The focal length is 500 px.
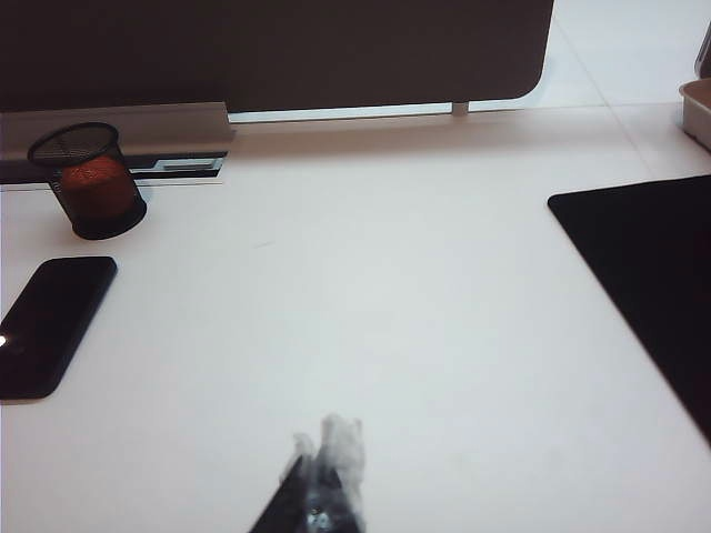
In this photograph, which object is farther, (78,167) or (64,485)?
(78,167)

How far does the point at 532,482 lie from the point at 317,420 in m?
0.158

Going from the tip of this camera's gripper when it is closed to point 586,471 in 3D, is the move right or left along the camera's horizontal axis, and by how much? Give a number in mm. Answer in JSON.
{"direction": "right", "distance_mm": 160}

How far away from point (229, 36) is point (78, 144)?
22.9cm

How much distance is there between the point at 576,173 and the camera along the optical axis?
601 mm

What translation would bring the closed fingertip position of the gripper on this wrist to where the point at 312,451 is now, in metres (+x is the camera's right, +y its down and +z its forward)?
(-0.027, 0.099, 0.274)

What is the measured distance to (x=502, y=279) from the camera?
0.483 m

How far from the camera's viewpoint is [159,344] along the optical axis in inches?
17.98

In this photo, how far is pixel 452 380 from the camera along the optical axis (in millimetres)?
404

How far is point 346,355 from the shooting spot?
0.431 m

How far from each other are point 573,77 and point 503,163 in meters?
0.280

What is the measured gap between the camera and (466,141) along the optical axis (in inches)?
26.59

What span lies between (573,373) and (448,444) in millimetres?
119

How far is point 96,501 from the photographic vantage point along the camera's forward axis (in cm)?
35.4

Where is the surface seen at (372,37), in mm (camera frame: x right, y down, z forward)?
(14, -289, 643)

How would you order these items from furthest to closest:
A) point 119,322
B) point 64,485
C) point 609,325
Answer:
point 119,322 → point 609,325 → point 64,485

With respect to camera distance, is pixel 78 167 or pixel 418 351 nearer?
pixel 418 351

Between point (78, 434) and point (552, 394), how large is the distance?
14.49 inches

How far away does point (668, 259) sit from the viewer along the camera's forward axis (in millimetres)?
483

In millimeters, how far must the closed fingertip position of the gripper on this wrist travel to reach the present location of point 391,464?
283

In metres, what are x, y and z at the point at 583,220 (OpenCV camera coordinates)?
(0.234, -0.047, 0.535)

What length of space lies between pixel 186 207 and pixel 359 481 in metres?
0.403

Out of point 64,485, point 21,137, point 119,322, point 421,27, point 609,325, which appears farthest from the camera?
point 21,137

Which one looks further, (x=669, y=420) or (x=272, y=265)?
(x=272, y=265)

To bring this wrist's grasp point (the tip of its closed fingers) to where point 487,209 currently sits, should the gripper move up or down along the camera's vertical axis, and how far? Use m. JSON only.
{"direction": "up", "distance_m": 0.099}

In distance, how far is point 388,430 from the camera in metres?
0.377

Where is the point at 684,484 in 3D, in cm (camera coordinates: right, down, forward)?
(21.2, 14.4, 33.1)
